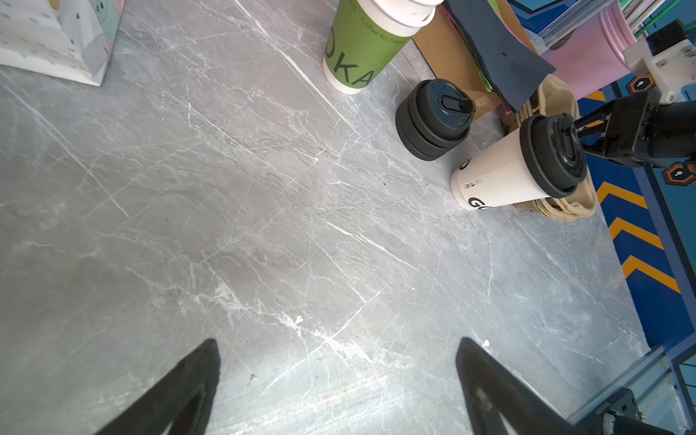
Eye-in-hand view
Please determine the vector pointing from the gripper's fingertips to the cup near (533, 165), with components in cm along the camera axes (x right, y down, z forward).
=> (19.7, -9.5, 15.2)
